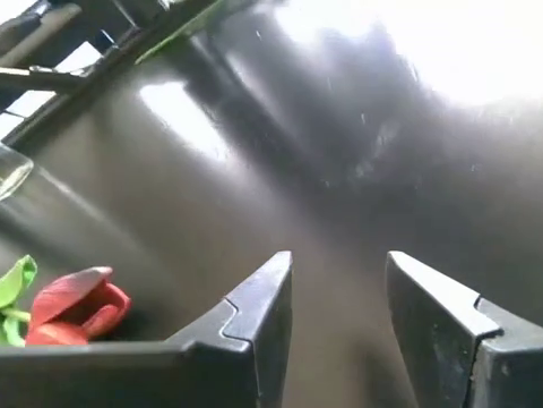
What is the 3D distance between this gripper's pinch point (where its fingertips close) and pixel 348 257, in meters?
0.037

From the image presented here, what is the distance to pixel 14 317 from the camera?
0.747 ft

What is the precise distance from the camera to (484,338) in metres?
0.057

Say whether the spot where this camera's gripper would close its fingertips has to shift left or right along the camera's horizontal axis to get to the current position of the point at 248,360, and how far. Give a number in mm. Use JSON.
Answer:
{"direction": "left", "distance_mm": 26}

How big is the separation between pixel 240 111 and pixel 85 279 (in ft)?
0.487

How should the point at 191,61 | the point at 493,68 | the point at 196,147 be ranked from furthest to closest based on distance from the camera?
the point at 191,61 > the point at 196,147 > the point at 493,68

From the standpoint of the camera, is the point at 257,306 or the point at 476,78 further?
the point at 476,78

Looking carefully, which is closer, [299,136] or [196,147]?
[299,136]

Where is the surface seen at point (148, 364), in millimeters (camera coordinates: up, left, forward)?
(-15, 11, 36)

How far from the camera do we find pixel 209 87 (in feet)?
1.065

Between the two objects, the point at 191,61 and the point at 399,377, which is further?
the point at 191,61

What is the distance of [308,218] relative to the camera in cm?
16.8

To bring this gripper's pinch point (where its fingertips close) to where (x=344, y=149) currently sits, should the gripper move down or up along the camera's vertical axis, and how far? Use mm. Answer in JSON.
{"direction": "up", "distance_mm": 46}

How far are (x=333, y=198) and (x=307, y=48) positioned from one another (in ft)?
0.507

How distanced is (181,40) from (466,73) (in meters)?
0.391

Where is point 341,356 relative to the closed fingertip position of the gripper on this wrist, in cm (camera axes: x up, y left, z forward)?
(-3.3, 0.0, 1.4)

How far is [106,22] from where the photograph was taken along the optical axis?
811 millimetres

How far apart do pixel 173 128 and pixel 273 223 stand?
17.2 cm

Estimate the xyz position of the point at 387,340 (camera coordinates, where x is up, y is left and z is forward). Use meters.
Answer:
(-0.045, -0.038, 0.116)

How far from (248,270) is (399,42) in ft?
0.525

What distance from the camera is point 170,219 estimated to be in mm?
231

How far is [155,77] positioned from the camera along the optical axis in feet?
1.400

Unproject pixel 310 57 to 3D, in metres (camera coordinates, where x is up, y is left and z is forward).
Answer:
(0.105, -0.028, 0.261)

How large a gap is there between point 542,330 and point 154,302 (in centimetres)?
17.3

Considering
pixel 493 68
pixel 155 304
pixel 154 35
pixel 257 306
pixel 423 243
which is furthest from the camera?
pixel 154 35

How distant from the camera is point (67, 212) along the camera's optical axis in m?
0.324

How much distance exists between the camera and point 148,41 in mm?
509
